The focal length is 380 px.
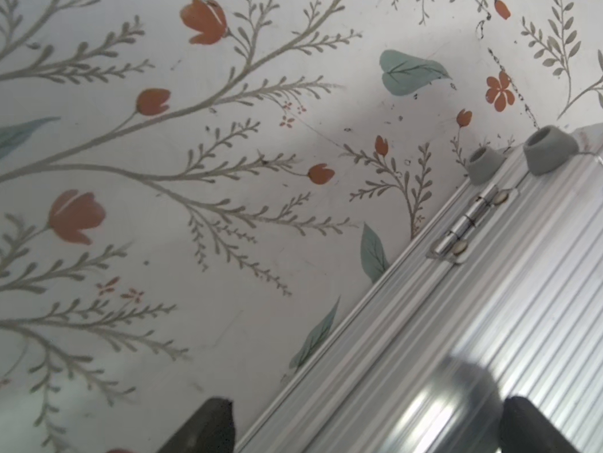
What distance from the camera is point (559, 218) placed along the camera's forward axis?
97mm

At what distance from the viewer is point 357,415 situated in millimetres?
97

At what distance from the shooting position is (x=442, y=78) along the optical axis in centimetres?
15.8

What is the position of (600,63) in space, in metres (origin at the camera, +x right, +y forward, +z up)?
(0.159, 0.174, 0.081)

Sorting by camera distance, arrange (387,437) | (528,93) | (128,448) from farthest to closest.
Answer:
(528,93) → (128,448) → (387,437)

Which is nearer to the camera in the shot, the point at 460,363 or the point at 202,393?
the point at 460,363

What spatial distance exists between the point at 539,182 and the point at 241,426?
127 millimetres

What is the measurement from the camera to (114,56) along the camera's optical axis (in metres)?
0.140

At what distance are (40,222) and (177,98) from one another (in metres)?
0.055

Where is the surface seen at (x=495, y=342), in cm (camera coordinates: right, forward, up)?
(5.0, 9.3, -2.8)

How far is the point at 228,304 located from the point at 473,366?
8.6cm

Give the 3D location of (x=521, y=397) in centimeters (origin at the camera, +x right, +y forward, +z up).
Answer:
(5.3, 8.6, -3.9)

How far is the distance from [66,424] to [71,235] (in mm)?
55

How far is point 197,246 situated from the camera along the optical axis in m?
0.144

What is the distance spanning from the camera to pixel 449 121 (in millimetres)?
159

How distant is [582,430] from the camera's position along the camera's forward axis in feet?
0.323

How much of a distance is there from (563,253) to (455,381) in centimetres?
4.6

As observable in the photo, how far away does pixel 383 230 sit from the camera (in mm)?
154

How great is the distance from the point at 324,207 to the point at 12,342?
10.3 centimetres

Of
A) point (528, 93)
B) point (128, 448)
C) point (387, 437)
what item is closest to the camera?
point (387, 437)

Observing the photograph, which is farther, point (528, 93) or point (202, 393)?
point (528, 93)

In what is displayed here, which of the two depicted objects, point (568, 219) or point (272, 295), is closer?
point (568, 219)

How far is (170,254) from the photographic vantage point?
14.3cm
